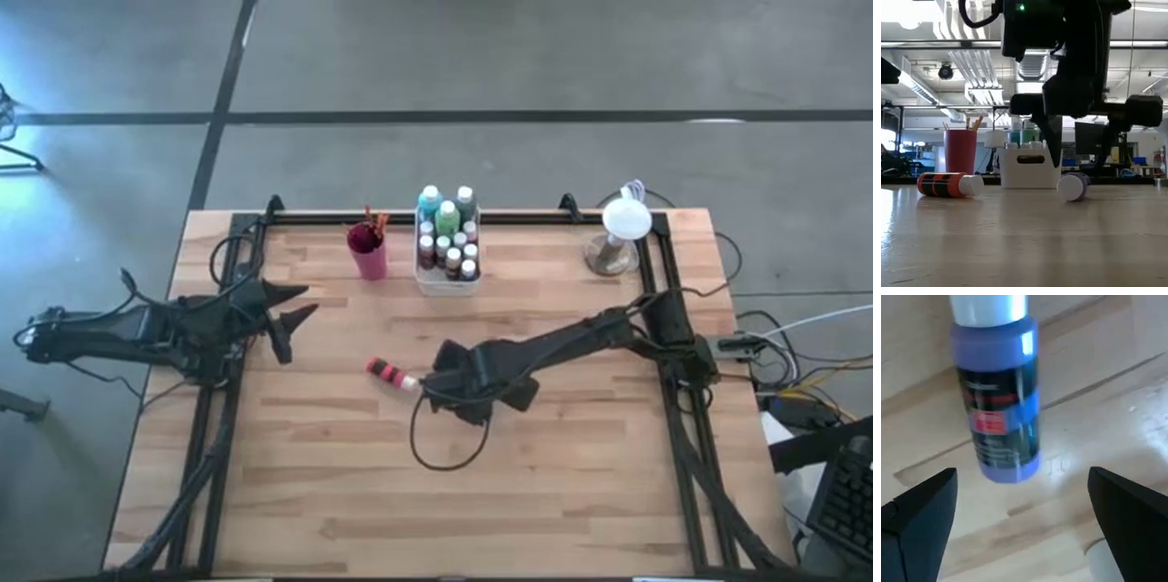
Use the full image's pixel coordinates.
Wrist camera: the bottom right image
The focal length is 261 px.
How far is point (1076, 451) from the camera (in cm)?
17.7
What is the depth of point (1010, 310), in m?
0.09
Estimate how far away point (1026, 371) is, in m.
0.10
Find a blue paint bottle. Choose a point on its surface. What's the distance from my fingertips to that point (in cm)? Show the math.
Where the fingertips would meet: at (1029, 480), depth ≈ 10.9 cm
Blue paint bottle: at (994, 399), depth ≈ 10.2 cm
Ahead = object depth − fingertip depth = 10.2 − 10.9 = -0.7 cm
Right of the fingertips ≈ -1.4 cm
Down from the fingertips ≈ -3.3 cm
Straight-line distance = √(ahead² + right² + down²) = √((-0.7)² + (-1.4)² + (-3.3)²) = 3.7 cm
